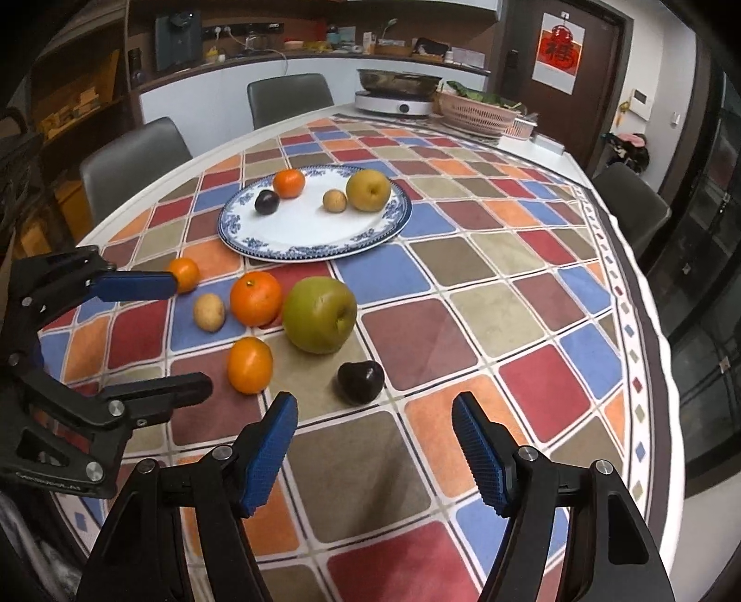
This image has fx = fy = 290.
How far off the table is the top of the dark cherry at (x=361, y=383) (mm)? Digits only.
23
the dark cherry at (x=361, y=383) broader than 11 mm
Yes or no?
Yes
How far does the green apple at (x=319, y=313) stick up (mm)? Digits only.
45
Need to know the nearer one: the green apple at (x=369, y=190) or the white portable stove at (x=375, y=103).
green apple
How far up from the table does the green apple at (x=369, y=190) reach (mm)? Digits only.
45
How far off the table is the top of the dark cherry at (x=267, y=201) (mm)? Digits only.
26
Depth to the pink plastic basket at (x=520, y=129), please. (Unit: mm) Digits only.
711
